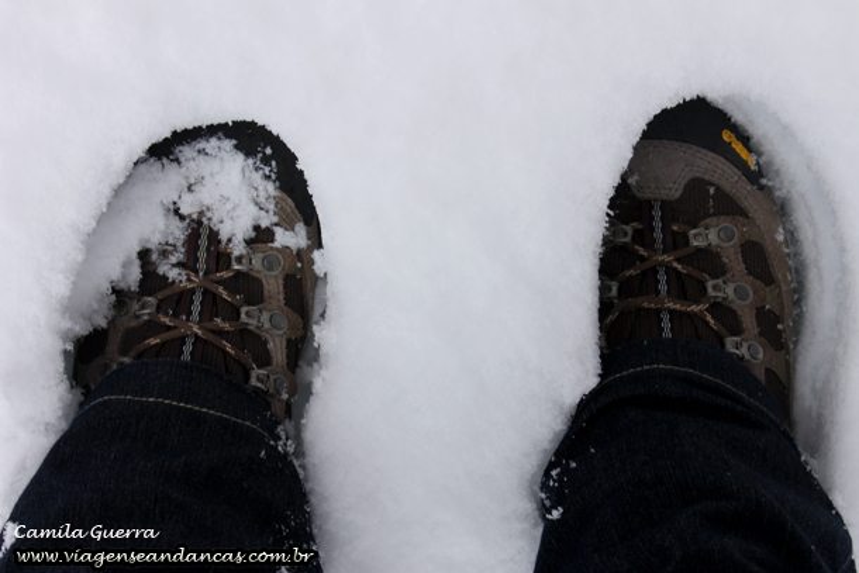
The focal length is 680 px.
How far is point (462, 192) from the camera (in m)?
0.359
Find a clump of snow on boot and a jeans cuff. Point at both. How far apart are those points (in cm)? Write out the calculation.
Clump of snow on boot: pixel (171, 218), depth ≈ 36.9 cm
Jeans cuff: pixel (183, 392), depth ≈ 30.4 cm
Offset in the image plane ≈ 8.9 cm
Depth offset = 36.9 - 30.4 = 6.5 cm
Distance = √(offset in the image plane² + depth offset²) = √(8.9² + 6.5²) = 11.0 cm
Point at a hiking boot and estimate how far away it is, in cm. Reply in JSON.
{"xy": [699, 248], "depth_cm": 37.5}
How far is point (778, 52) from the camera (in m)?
0.366
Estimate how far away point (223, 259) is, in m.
0.371
